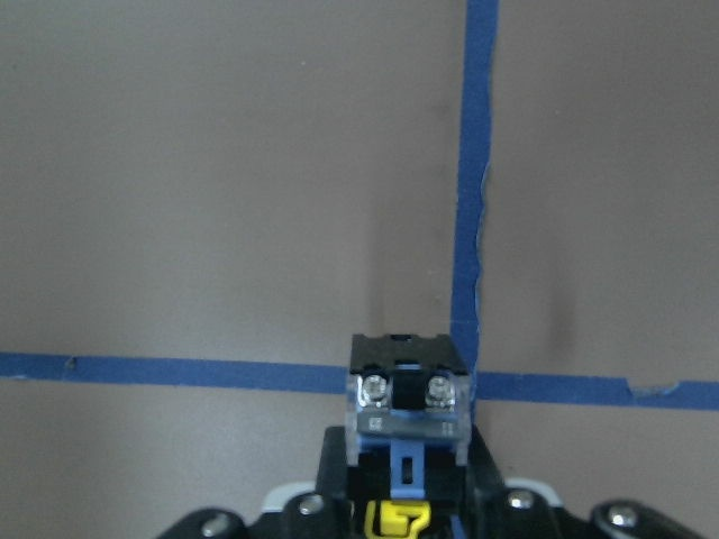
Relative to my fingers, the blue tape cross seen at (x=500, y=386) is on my right.
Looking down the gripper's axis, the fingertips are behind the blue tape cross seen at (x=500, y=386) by 2 centimetres.
